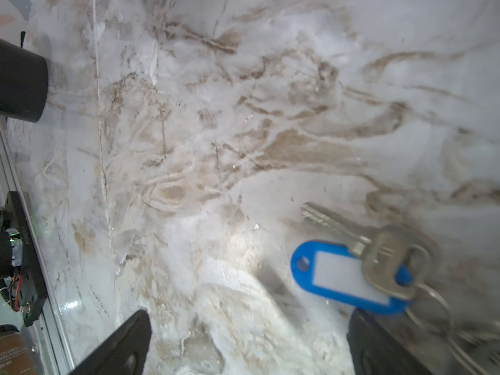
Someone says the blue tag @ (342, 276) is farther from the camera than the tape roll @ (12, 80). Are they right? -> No.
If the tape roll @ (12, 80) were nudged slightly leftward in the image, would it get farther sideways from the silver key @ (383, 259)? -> Yes.
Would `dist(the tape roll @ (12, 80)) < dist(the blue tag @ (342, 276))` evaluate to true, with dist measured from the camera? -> No.
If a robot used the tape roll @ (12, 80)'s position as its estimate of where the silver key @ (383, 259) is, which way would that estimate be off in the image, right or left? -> Left.
